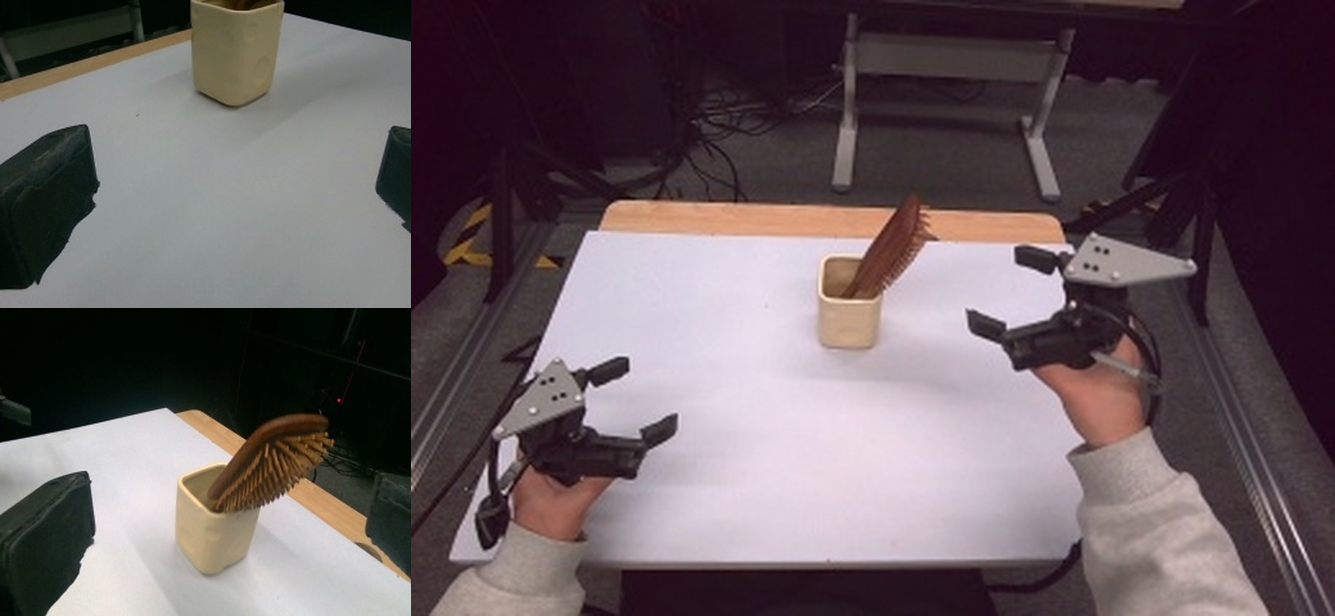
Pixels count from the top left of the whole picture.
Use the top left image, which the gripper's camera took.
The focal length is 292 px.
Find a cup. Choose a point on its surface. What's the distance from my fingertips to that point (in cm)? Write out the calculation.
Where the fingertips would meet: pixel (241, 152), depth: about 11.2 cm
Cup: pixel (236, 47), depth: about 29.7 cm
Forward = object depth - fingertip depth = 29.7 - 11.2 = 18.5 cm
Right of the fingertips: about 1.1 cm
Down from the fingertips: about -10.4 cm
Total distance = sqrt(forward^2 + right^2 + down^2) = sqrt(18.5^2 + 1.1^2 + (-10.4)^2) = 21.3 cm
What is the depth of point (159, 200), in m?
0.240
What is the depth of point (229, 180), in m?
0.259
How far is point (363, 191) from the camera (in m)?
0.251
